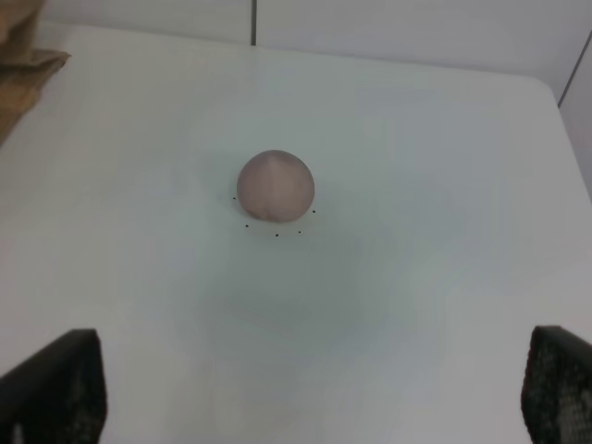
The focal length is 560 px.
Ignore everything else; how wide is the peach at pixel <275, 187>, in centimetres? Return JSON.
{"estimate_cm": 6.7}

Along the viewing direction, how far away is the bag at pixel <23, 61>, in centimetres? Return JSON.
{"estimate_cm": 58.9}

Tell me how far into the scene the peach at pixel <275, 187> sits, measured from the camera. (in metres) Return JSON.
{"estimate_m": 0.462}

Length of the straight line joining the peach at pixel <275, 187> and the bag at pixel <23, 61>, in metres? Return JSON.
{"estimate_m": 0.324}

